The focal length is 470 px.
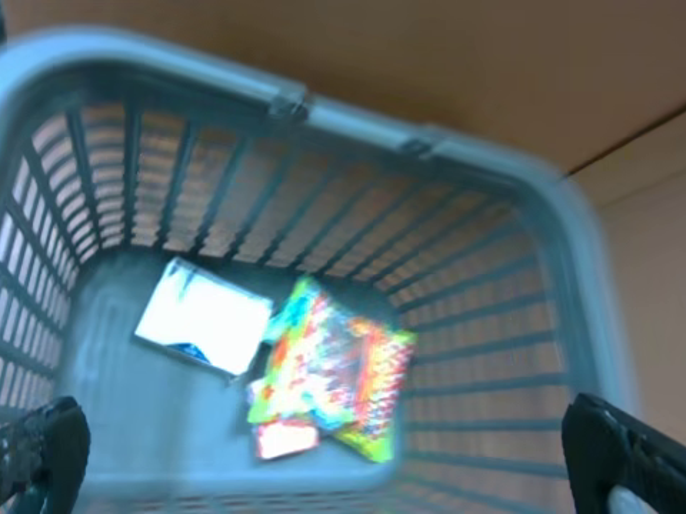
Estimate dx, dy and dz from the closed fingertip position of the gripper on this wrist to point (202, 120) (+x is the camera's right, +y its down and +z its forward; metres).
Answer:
(-0.088, -0.123, 0.206)

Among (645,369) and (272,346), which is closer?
(272,346)

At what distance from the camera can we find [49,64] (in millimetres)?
239

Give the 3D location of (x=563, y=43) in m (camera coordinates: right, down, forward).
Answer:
(0.225, -0.219, 0.479)

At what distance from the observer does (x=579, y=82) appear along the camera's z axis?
529mm

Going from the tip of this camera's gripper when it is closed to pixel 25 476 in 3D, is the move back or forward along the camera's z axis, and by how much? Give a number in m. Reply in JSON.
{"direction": "back", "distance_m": 0.023}

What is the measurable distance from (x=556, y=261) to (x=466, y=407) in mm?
160

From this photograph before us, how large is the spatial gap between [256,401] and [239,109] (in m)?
0.280

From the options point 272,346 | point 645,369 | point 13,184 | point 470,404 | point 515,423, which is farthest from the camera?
point 645,369

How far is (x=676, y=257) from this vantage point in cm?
62.0

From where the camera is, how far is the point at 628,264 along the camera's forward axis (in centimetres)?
67.8

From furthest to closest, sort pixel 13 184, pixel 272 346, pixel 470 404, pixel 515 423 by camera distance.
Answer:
pixel 272 346 → pixel 470 404 → pixel 515 423 → pixel 13 184

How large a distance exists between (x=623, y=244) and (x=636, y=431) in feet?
2.341

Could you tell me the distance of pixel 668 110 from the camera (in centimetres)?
57.3

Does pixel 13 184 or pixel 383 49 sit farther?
pixel 383 49

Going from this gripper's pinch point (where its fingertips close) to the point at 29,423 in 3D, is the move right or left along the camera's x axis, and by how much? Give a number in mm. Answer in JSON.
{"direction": "left", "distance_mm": 49}

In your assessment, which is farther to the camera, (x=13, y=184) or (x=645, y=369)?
(x=645, y=369)

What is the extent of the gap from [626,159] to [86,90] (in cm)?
66.2

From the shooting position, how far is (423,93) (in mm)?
538

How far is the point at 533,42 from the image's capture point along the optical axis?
478mm

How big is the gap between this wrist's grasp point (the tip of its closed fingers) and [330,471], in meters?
0.419

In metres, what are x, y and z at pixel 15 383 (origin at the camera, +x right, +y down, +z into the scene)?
(-0.213, 0.082, 0.292)

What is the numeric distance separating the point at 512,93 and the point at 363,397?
0.382m

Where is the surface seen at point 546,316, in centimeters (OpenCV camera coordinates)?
(16.9, 4.9, 39.0)

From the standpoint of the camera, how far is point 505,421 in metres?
0.401

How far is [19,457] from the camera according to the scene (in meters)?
0.071

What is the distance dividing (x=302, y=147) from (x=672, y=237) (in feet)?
1.821
